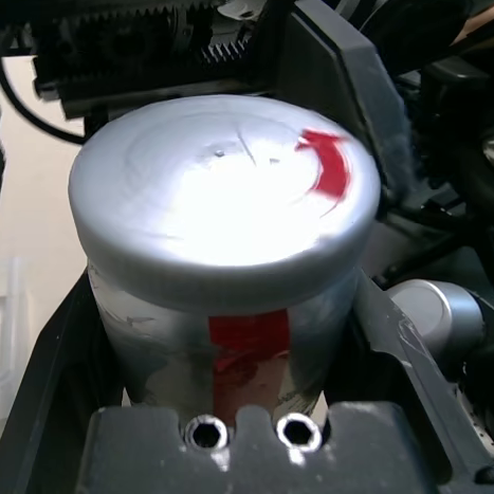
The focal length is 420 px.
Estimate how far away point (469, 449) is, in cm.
6.8
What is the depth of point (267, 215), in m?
0.073
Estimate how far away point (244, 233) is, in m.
0.070
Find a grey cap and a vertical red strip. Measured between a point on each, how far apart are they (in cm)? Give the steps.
Grey cap: pixel (218, 203), depth ≈ 7.6 cm
Vertical red strip: pixel (251, 362), depth ≈ 8.1 cm
Difference in the image plane ≈ 3.1 cm
Depth difference = 8.1 - 7.6 = 0.5 cm
Total distance = sqrt(difference in the image plane^2 + depth difference^2) = sqrt(3.1^2 + 0.5^2) = 3.1 cm
